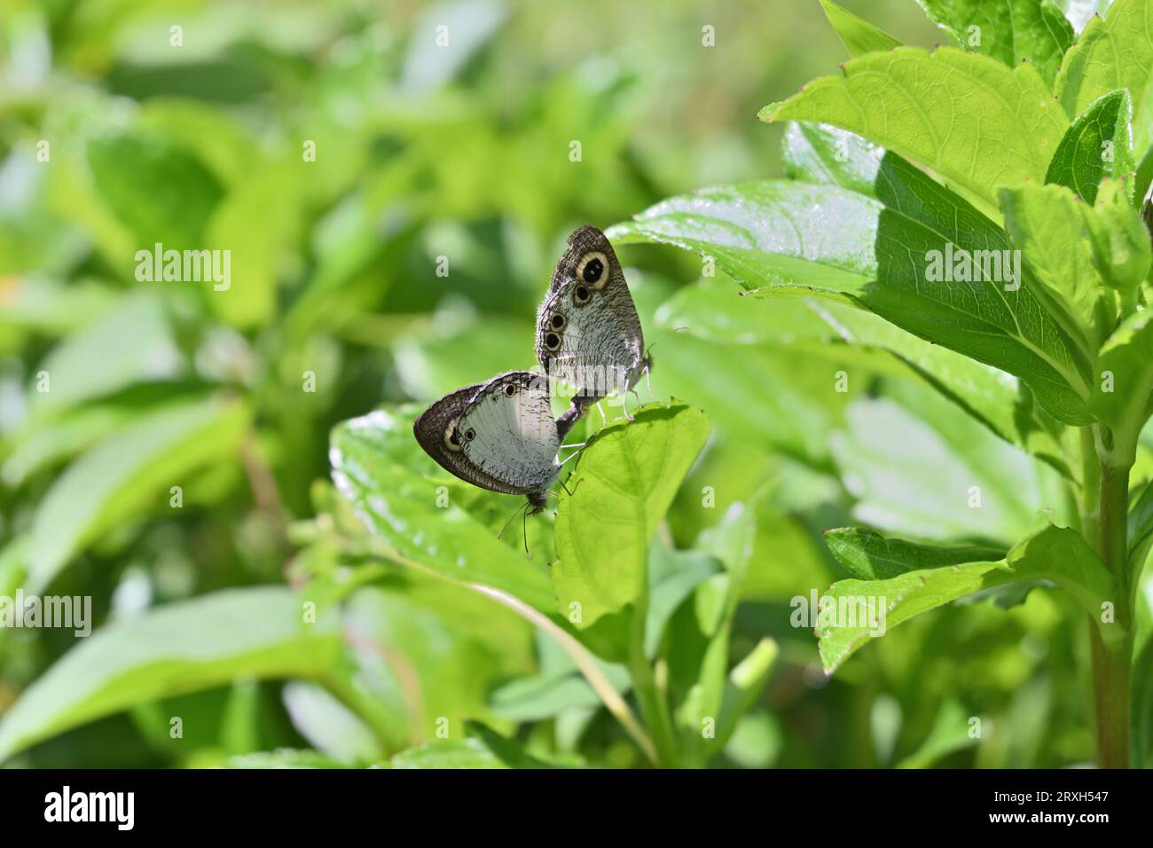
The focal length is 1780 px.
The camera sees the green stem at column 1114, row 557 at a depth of 21cm.
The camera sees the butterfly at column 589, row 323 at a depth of 24cm.
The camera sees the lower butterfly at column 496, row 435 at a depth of 23cm.
